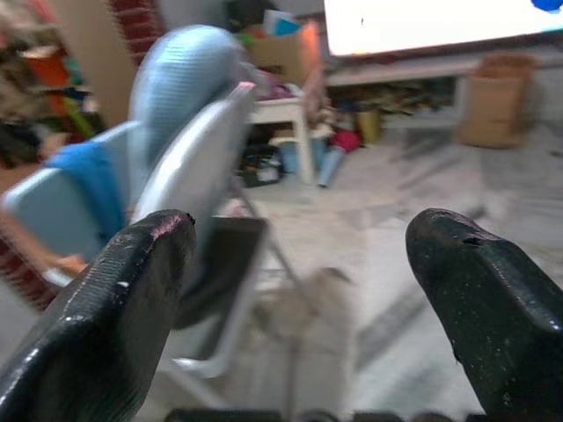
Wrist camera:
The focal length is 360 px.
**Question:** Which lies at a shorter distance from the camera: point (225,114) or point (87,152)?
**Answer:** point (225,114)

**Question:** Compare the depth of point (149,242) and point (182,244); which is closer to the camera?
**Answer:** point (149,242)

**Question:** What's the straight distance from point (201,345) over to point (325,329)?
**Answer:** approx. 50.8cm

**Question:** How far is point (179,83) from me, looking through this camera?
**Answer:** approx. 46.0cm

